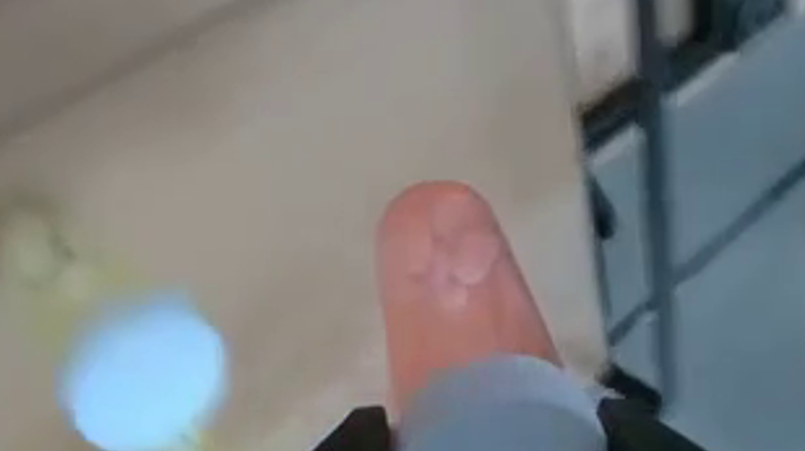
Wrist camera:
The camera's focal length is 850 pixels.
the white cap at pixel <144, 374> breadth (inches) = 1
